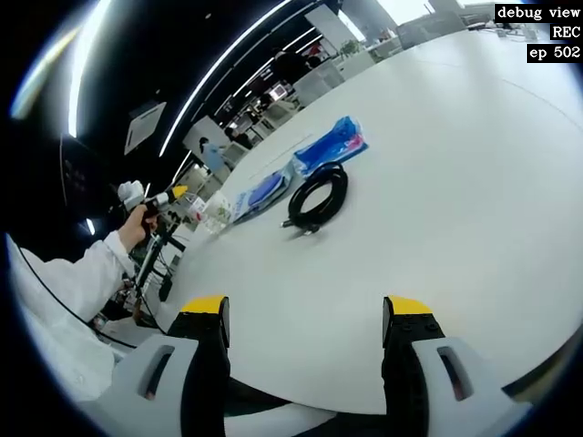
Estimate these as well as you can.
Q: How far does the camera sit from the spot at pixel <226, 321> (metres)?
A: About 0.09 m from the camera.
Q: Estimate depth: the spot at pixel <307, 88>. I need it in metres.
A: Around 1.48 m.
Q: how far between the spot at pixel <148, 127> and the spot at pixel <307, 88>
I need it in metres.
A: Roughly 3.28 m.
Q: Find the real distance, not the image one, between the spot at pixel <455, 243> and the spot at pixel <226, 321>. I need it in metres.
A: ~0.16 m
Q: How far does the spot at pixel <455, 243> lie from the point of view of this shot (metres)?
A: 0.11 m, roughly.
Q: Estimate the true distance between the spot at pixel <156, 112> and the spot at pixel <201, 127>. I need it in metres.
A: About 2.58 m apart.
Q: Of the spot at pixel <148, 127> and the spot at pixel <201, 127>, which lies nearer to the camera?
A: the spot at pixel <148, 127>
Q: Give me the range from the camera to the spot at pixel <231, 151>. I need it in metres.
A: 3.07 m from the camera.
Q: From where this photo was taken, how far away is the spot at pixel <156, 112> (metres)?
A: Around 2.46 m.
